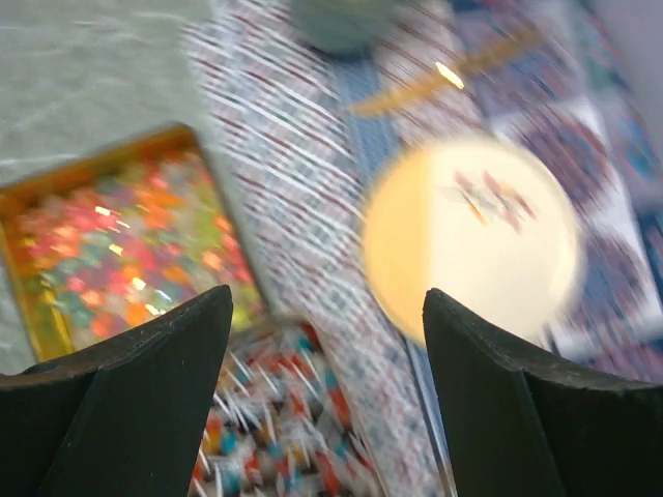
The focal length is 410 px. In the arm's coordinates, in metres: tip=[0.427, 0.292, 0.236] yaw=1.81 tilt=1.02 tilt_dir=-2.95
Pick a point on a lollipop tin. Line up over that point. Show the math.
Lollipop tin: pixel (118, 233)
Going straight down, the gripper lands at: (318, 301)
Gap right in the image ~ -0.174 m
Gap up in the image ~ 0.057 m
Image right, in the arm's axes = (cos(yaw), sin(yaw)) = (cos(1.81), sin(1.81)) = (-0.237, 0.972)
Image up, in the arm's axes = (-sin(yaw), cos(yaw)) = (-0.972, -0.237)
Move = gap right * image right + gap up * image up = -0.174 * (-0.237, 0.972) + 0.057 * (-0.972, -0.237) = (-0.014, -0.183) m
Goal = tip + move = (0.427, 0.292) + (-0.014, -0.183) = (0.413, 0.109) m
Distance to move = sqrt((-0.014)**2 + (-0.183)**2) = 0.184 m
Lined up before the move (within 0.02 m)? 0.184 >= 0.02, so no
